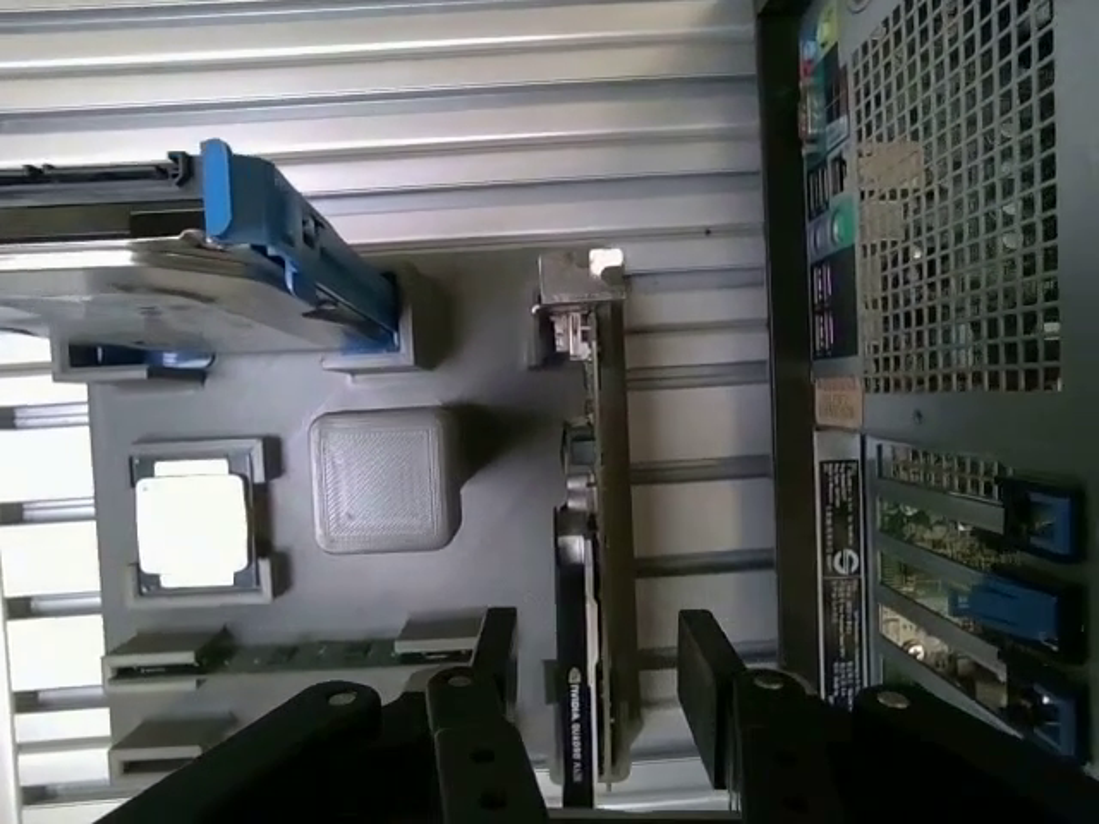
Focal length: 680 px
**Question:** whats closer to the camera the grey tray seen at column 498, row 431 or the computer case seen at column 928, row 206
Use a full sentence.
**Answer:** From the camera's viewpoint, the closer of the grey tray seen at column 498, row 431 and the computer case seen at column 928, row 206 is the computer case.

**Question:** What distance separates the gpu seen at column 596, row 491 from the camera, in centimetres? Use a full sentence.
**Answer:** Looking through the camera, the gpu seen at column 596, row 491 is about 19.9 centimetres away.

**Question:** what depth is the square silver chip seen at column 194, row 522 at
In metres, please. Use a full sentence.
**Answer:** Along the camera's viewing axis, the square silver chip seen at column 194, row 522 is 0.261 metres out.

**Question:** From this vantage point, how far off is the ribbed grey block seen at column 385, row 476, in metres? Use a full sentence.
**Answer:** Measured from the camera, the ribbed grey block seen at column 385, row 476 is 0.135 metres away.

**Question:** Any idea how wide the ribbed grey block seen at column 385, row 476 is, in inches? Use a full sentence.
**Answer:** For the ribbed grey block seen at column 385, row 476, the width is 1.1 inches.

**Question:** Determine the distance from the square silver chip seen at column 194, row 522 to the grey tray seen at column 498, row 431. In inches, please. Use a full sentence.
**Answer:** A straight line from the square silver chip seen at column 194, row 522 to the grey tray seen at column 498, row 431 would be 4.8 inches long.

